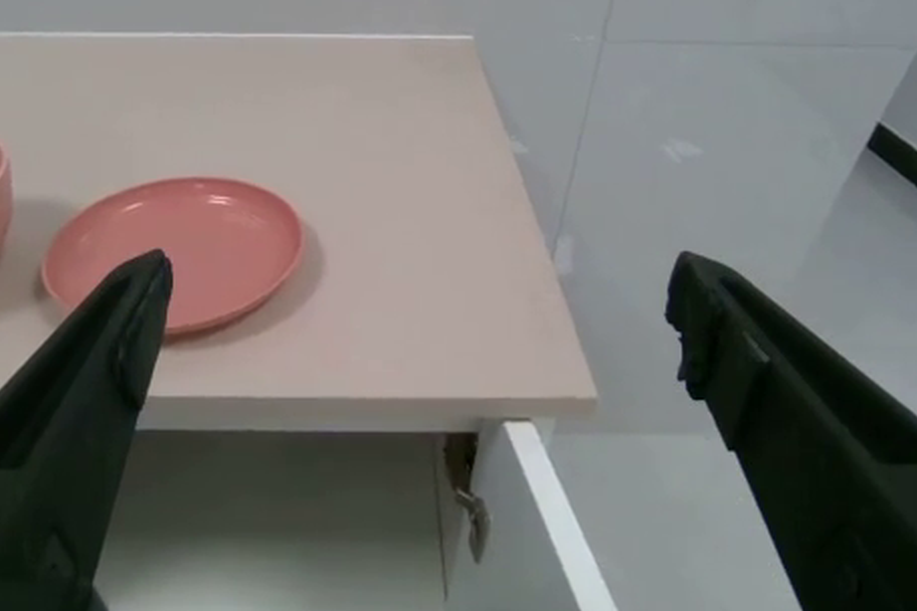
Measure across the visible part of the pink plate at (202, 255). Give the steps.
True size ≈ 16.9 cm
Endpoints: (47, 255), (298, 255)
Size in the image = 298 − 47 = 251 px
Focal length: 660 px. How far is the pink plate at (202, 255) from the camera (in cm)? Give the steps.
Depth = focal length × true size ÷ size in the image = 660 × 16.9 ÷ 251 = 44.4 cm
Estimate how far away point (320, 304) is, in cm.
42.5
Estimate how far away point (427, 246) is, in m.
0.47
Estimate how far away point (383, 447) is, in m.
0.76
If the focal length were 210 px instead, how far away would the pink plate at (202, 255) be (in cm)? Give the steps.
Depth = focal length × true size ÷ size in the image = 210 × 16.9 ÷ 251 = 14.1 cm
